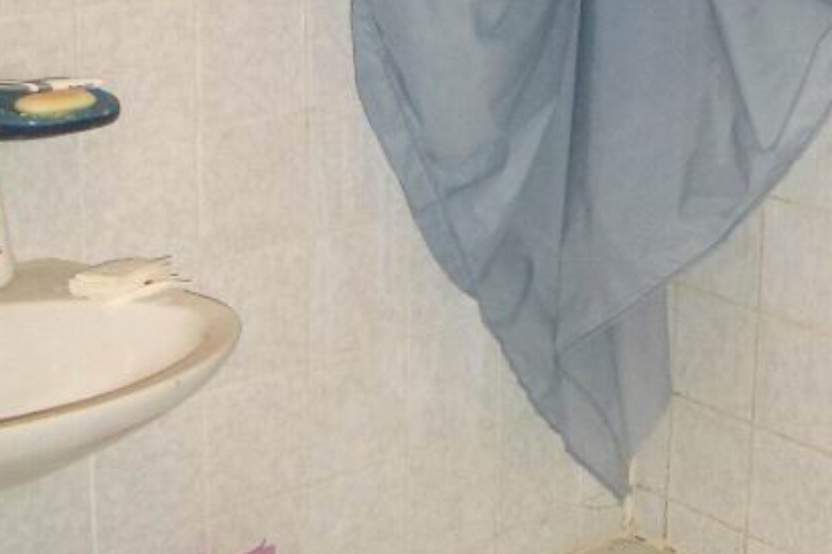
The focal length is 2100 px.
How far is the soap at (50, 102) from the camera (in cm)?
217.8
